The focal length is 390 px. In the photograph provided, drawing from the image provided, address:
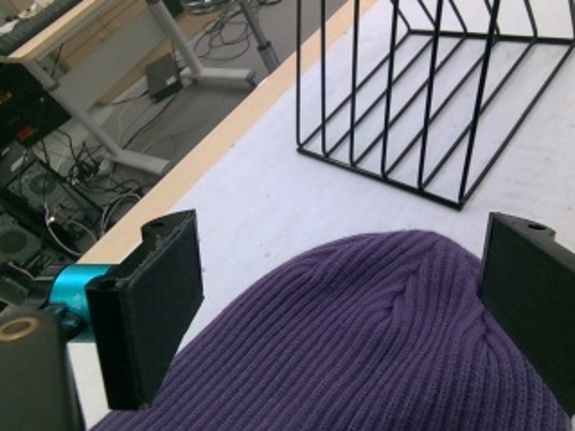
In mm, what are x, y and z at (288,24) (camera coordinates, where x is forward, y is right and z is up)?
(2105, 6, 1037)

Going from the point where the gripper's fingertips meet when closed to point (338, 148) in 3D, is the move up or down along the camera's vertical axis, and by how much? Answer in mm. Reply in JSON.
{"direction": "up", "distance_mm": 67}

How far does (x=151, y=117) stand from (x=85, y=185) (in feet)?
1.58

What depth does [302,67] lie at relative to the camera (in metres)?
0.48

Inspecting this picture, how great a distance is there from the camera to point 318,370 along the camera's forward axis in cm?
21.2

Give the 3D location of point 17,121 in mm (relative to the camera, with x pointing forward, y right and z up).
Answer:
(2382, -1618, 566)

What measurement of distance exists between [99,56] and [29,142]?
3.963 ft

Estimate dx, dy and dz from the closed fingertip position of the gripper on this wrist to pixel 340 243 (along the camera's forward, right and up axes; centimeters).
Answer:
(13.9, 2.1, -1.1)

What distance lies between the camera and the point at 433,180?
0.927 ft

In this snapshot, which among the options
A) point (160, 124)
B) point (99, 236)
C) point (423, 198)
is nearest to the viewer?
point (423, 198)

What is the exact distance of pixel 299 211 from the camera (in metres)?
0.32

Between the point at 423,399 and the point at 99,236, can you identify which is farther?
the point at 99,236

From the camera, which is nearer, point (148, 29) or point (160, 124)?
point (148, 29)

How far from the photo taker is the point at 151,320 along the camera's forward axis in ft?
0.24

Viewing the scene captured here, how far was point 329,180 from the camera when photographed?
32.5cm

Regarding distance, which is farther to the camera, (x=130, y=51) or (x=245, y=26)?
(x=245, y=26)

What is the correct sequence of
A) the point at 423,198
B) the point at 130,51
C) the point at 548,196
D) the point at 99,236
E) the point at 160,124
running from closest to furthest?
the point at 548,196
the point at 423,198
the point at 99,236
the point at 130,51
the point at 160,124

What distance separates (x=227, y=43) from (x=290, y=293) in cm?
228.4

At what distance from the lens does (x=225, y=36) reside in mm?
2320

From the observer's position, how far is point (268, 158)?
37.4cm

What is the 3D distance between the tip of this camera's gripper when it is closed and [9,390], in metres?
0.08

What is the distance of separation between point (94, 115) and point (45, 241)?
1276 mm

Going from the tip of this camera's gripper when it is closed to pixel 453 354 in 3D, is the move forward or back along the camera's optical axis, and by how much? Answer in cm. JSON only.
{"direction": "forward", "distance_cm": 7.5}

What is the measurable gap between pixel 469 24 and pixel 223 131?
0.29m

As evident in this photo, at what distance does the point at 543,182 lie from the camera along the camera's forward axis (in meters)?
0.25

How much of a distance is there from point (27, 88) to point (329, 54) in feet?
8.15

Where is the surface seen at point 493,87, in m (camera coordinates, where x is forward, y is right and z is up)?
(0.315, 0.171, 0.107)
